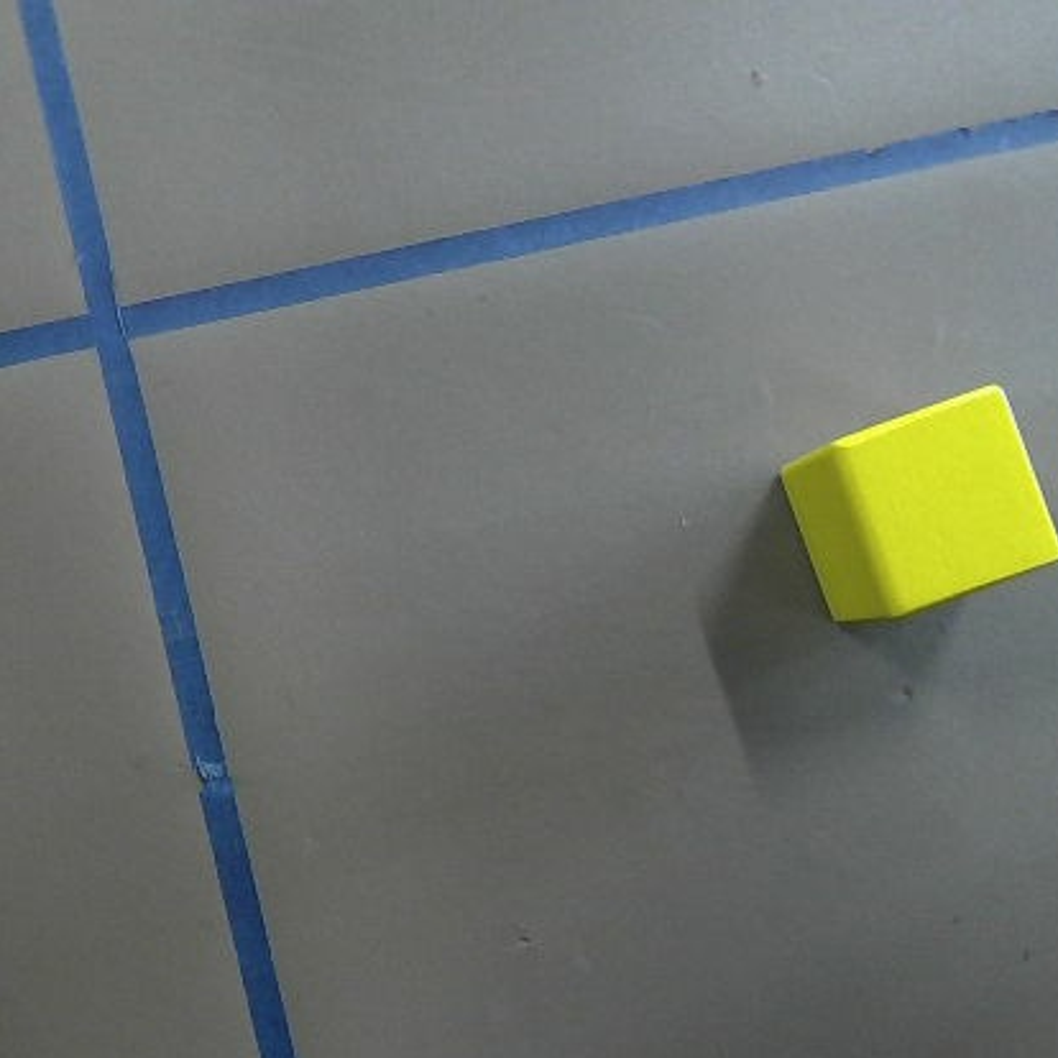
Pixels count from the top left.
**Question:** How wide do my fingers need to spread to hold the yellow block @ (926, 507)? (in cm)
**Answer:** About 6.3 cm.

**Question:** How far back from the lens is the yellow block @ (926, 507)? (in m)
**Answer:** About 0.308 m.

